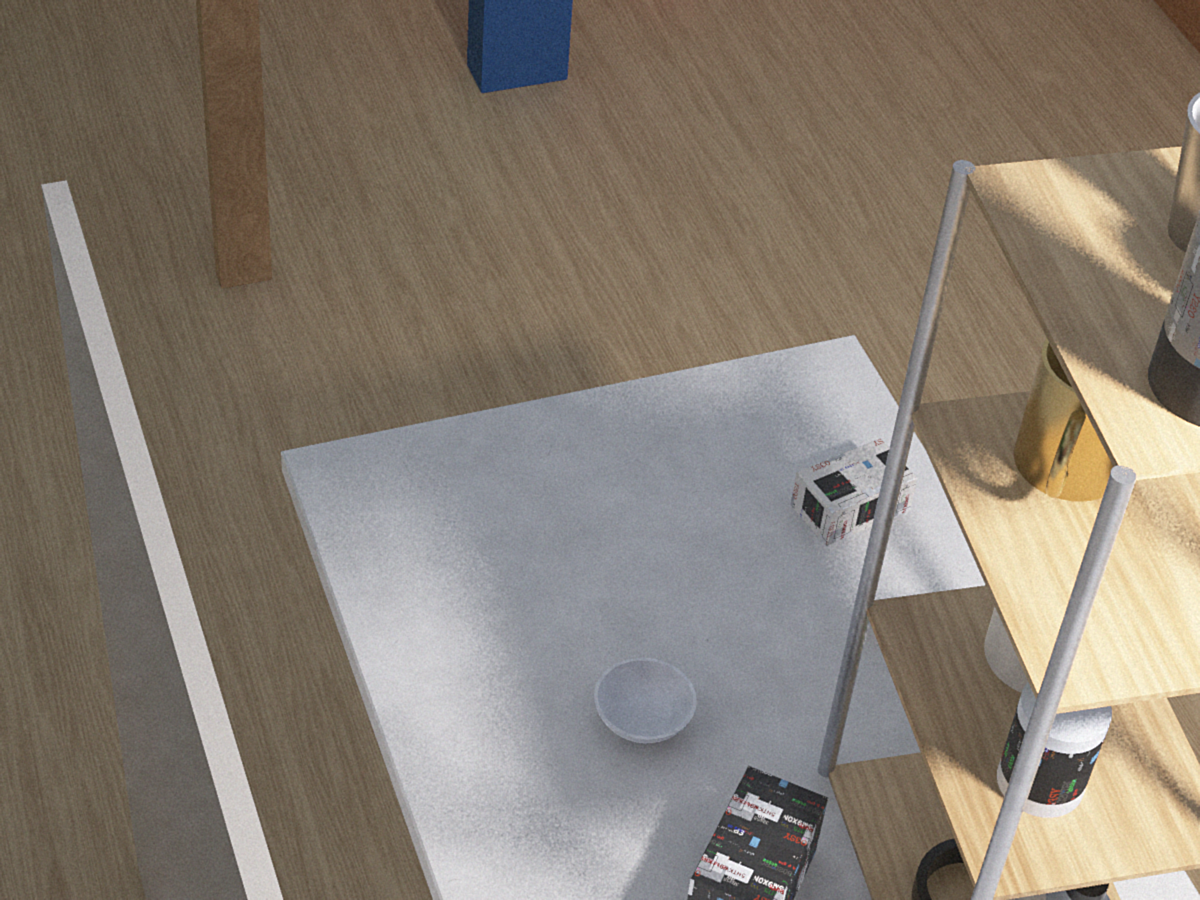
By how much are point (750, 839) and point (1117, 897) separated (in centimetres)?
31.0

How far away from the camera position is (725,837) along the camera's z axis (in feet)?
5.72

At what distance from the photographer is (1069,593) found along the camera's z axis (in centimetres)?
147.2

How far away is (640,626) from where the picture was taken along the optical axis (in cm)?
198.5

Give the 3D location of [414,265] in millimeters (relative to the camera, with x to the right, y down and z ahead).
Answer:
(-261, -260, 3214)

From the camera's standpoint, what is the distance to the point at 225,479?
2.91 m

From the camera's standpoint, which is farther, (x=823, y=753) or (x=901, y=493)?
(x=901, y=493)

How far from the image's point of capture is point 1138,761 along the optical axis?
1.65 m

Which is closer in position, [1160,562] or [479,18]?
[1160,562]

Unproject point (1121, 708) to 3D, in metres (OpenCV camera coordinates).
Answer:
(0.383, 0.190, 1.679)

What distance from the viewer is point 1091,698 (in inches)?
55.63

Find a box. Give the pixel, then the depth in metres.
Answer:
[846,492], 2.051 metres

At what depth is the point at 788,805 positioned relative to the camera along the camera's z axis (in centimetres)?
176.9

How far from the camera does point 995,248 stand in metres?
3.32

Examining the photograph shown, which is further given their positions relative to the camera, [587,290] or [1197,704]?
[587,290]

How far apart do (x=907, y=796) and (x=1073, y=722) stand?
0.35m

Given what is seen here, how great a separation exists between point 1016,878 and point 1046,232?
0.46 meters

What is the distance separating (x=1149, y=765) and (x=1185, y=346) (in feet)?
1.59
